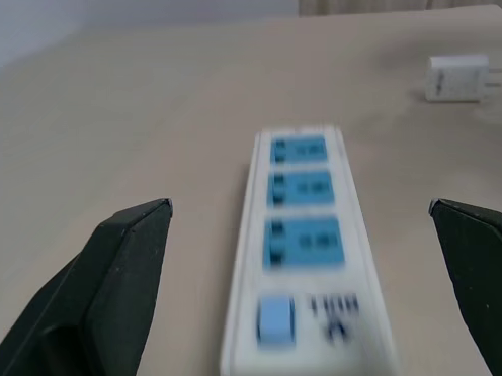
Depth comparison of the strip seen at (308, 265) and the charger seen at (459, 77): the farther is the charger.
